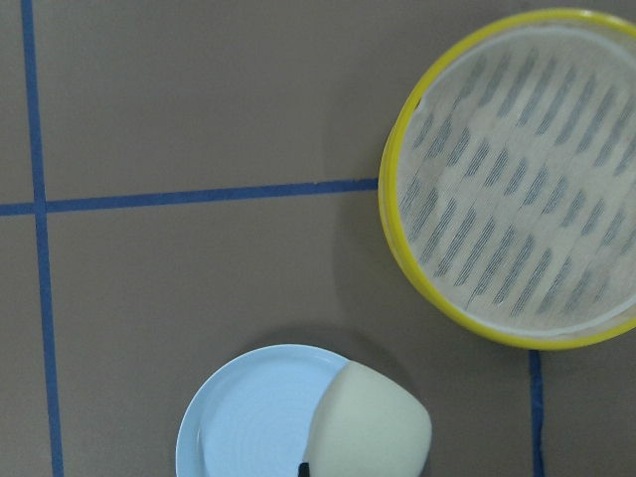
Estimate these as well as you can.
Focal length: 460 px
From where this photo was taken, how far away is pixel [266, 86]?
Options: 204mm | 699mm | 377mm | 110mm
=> 377mm
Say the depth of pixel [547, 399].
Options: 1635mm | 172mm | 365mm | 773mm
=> 365mm
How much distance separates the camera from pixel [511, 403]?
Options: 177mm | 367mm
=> 367mm
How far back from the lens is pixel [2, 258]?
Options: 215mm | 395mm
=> 395mm
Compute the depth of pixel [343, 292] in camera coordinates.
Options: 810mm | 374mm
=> 374mm
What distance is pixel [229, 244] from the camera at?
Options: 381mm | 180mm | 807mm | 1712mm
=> 381mm
